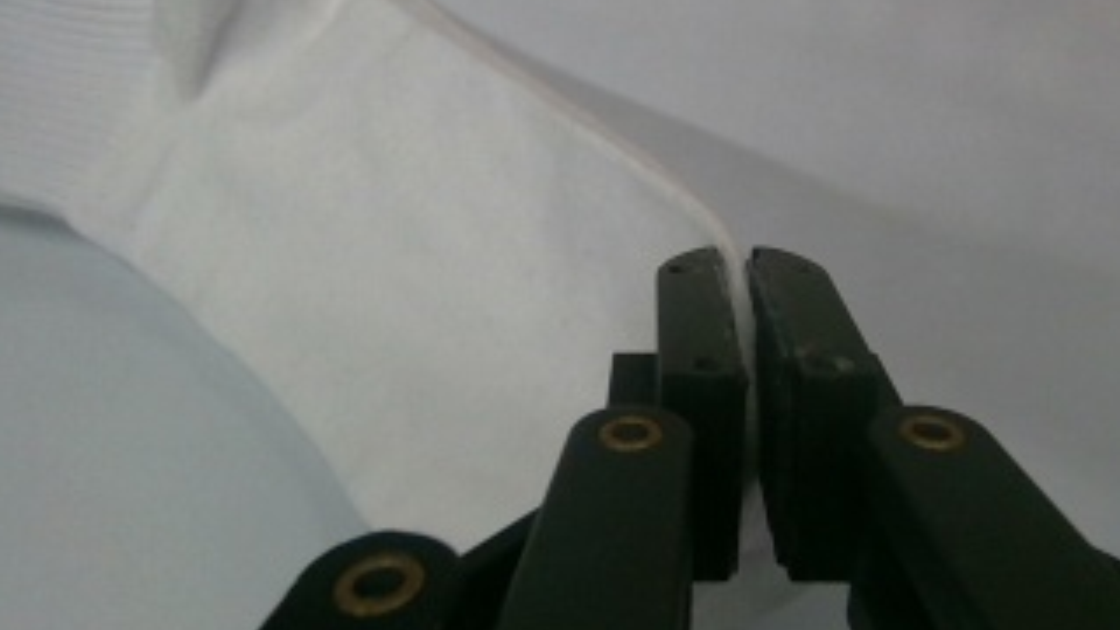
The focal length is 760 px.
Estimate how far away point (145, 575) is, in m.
0.157
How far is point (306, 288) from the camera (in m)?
0.158
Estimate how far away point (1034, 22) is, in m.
0.139
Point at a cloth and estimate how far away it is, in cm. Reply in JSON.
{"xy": [404, 229], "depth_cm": 15.2}
